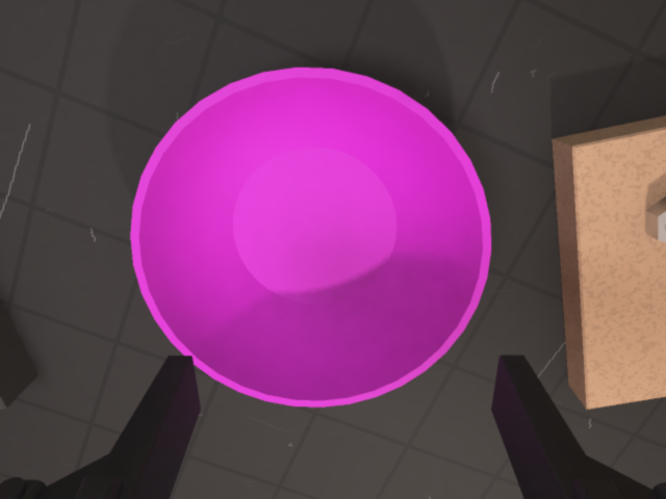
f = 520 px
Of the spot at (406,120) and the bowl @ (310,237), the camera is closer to the spot at (406,120).
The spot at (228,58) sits 19.7 centimetres from the camera.
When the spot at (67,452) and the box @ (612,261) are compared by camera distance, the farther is the spot at (67,452).
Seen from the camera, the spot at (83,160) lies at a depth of 21.1 centimetres.
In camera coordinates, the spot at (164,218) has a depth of 19.2 centimetres.
